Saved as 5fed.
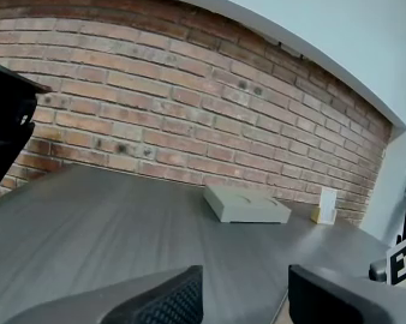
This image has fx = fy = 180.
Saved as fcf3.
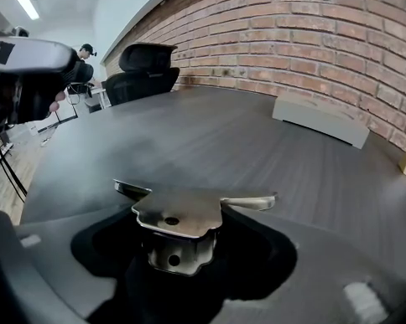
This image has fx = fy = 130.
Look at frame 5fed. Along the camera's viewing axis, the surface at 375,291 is 1.4 inches out.
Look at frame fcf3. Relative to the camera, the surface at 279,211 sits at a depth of 4.6 inches.
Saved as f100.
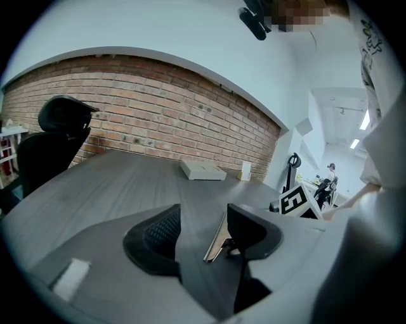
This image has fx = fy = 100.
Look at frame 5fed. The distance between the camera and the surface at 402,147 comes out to 29.6 inches.
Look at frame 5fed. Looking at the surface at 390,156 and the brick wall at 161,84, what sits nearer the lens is the brick wall at 161,84.
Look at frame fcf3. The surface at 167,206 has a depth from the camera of 3.4 inches.
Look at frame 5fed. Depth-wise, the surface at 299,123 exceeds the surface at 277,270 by 18.1 inches.
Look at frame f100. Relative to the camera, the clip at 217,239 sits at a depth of 7.3 inches.
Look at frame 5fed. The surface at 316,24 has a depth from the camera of 21.3 inches.
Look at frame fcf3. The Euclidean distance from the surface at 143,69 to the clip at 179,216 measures 27.8 inches.
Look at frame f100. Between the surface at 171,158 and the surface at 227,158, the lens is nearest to the surface at 171,158.
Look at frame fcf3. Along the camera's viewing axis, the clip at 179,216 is 3.0 inches out.
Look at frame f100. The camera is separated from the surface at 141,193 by 10.3 inches.
